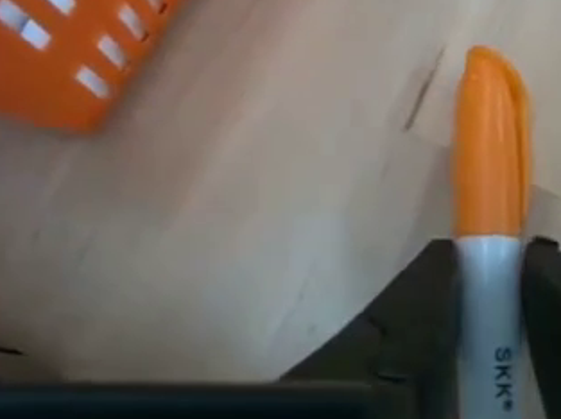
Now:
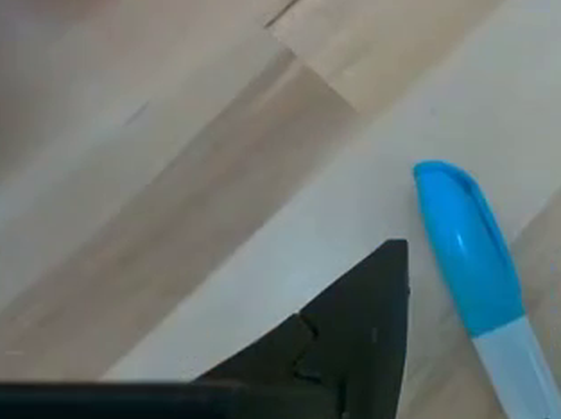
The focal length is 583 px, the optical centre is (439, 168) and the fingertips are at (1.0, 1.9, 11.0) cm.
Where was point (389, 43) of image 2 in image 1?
[555, 98]
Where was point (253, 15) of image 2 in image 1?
[385, 116]
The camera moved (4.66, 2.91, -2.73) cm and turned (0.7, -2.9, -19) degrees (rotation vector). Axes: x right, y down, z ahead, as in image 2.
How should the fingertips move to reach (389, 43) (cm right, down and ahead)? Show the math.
Match in image 1: (555, 98)
Lens distortion: small
Without the rotation = (555, 98) rotated by (-0.7, 2.9, 19) degrees = (601, 151)
Shift in x = 601 - 389 = 212 px
Pixels from centre = 601 - 439 = 162 px
Depth = (focal length * move right - pixels from centre * move ahead) / shift = (583 * 4.66 - 162 * (-2.73)) / 212 = (2716.78 - (-442.26)) / 212 = 3159.04 / 212 = 14.9 cm
Right of the camera = (x - centre x) * depth / focal length = (389 - 439) * 14.9 / 583 = -1.3 cm
Down from the camera = (y - centre y) * depth / focal length = (43 - 168) * 14.9 / 583 = -3.2 cm
From the fingertips = (right, down, depth) - fingertips = (-1.3, -3.2, 14.9) - (1.0, 1.9, 11.0) = (-2.3, -5.1, 3.9) cm
Between the fingers? no
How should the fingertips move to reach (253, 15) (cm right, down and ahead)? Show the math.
Match in image 1: (385, 116)
Lens distortion: small
Without the rotation = (385, 116) rotated by (-0.7, 2.9, 19) degrees = (433, 113)
Shift in x = 433 - 253 = 180 px
Pixels from centre = 433 - 439 = -6 px
Depth = (focal length * move right - pixels from centre * move ahead) / shift = (583 * 4.66 - (-6) * (-2.73)) / 180 = (2716.78 - 16.38) / 180 = 2700.4 / 180 = 15.0 cm
Right of the camera = (x - centre x) * depth / focal length = (253 - 439) * 15.0 / 583 = -4.8 cm
Down from the camera = (y - centre y) * depth / focal length = (15 - 168) * 15.0 / 583 = -3.9 cm
From the fingertips = (right, down, depth) - fingertips = (-4.8, -3.9, 15.0) - (1.0, 1.9, 11.0) = (-5.8, -5.8, 4.0) cm
Between the fingers? no
